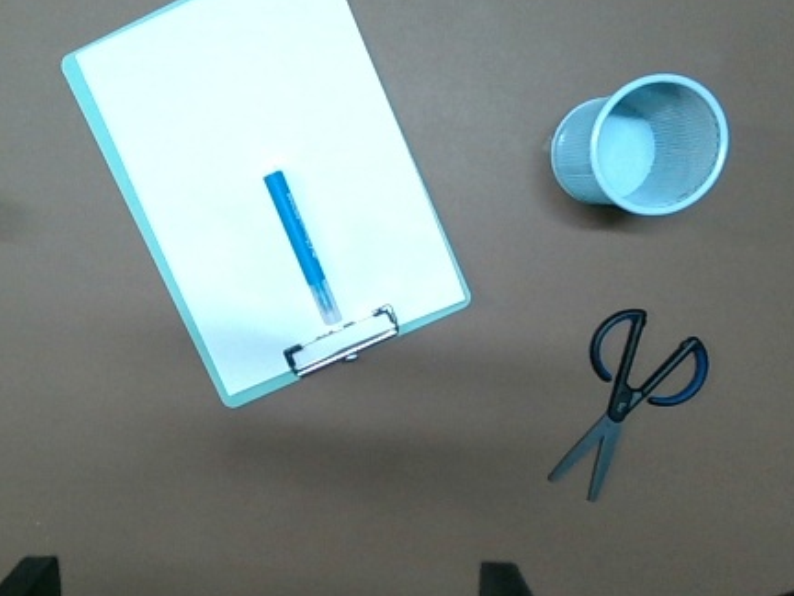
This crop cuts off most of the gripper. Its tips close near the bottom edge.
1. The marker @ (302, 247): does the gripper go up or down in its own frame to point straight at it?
It's up in the gripper's frame.
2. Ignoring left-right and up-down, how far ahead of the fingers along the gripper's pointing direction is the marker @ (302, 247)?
About 40.9 cm, forward only.
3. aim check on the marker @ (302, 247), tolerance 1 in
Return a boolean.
false
